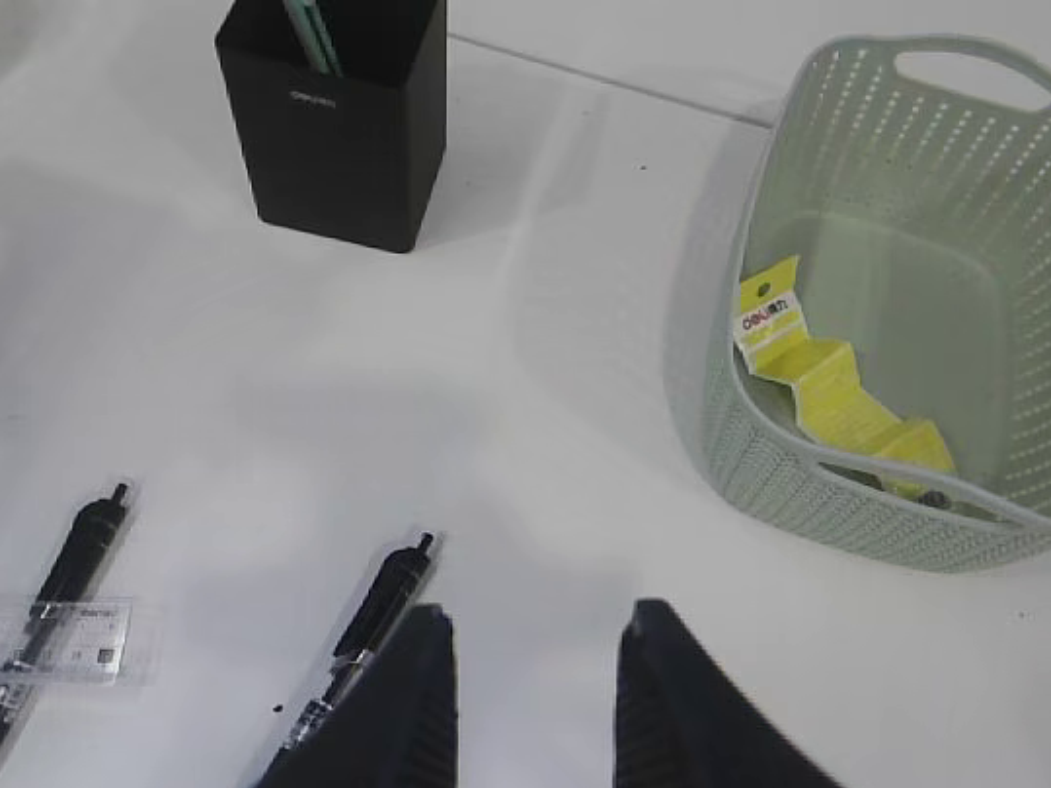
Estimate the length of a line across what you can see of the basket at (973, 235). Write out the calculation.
Real size ≈ 21.8 cm
Edge pixels: (905, 563), (991, 44)
Apparent size = √((991 - 905)² + (563 - 44)²) = 526 px
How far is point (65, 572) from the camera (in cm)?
35.8
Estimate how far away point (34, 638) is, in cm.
34.5
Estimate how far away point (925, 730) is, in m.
0.367
